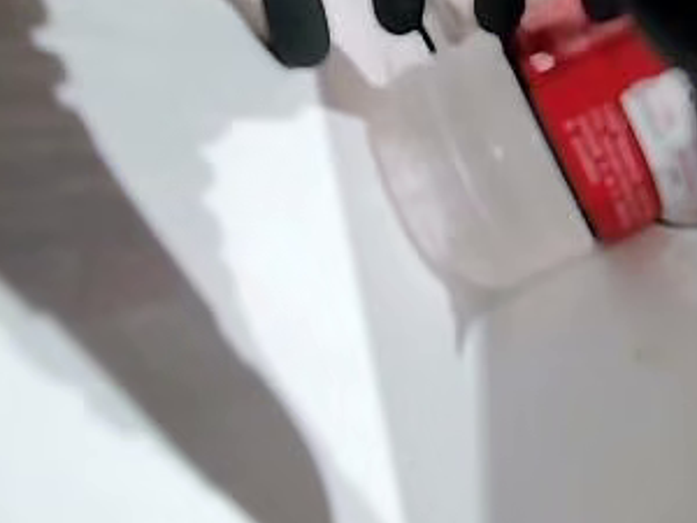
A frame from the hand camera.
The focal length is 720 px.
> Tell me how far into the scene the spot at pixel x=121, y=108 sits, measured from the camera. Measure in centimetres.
about 12.6 cm
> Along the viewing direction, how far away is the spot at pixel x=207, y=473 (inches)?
about 4.3 in
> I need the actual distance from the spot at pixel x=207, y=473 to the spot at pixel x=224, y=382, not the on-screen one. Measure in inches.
about 0.6 in
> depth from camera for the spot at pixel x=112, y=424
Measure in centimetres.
about 10.1 cm
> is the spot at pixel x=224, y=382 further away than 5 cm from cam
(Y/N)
Y
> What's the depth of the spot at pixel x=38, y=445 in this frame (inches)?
about 3.6 in
